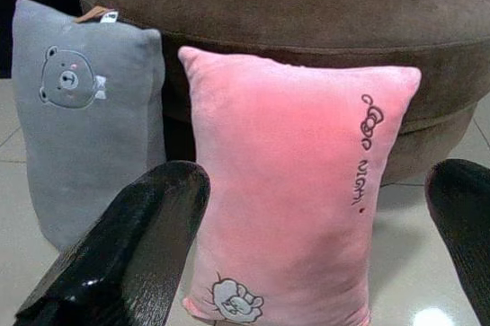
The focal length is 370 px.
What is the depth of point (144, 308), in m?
0.067
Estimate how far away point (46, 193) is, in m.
0.539
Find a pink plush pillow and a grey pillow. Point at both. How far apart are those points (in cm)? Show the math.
Pink plush pillow: pixel (296, 140), depth ~ 41.1 cm
Grey pillow: pixel (87, 79), depth ~ 45.4 cm
Offset in the image plane ~ 26.7 cm
Depth offset = 45.4 - 41.1 = 4.3 cm
Total distance = sqrt(offset in the image plane**2 + depth offset**2) = sqrt(26.7**2 + 4.3**2) = 27.0 cm
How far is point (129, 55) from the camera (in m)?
0.454
